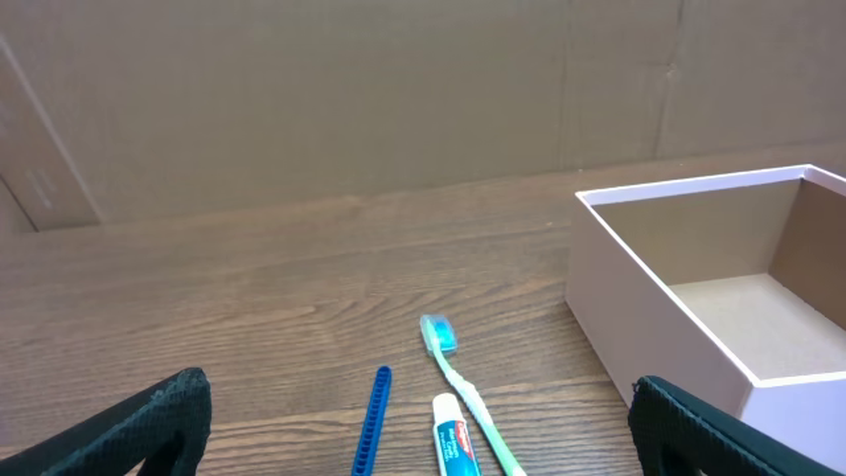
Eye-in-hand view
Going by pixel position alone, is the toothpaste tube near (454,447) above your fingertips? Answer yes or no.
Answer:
No.
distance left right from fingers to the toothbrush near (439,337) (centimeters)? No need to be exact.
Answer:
1 cm to the right, approximately.
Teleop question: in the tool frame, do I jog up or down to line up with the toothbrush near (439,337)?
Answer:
You'd move down.
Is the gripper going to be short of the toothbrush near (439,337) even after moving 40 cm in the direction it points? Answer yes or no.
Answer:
no
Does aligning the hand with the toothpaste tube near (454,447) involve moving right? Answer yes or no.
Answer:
yes
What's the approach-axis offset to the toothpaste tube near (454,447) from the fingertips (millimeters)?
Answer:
94 mm or so.
